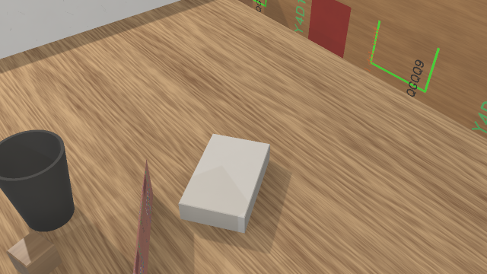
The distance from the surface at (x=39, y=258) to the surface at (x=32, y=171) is 10.0 cm.
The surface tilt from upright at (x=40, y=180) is 7°.
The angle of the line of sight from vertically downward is 49°.
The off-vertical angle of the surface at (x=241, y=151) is 90°.
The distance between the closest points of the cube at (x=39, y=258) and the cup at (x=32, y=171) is 1.6 cm.
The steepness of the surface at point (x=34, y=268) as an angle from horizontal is 90°.
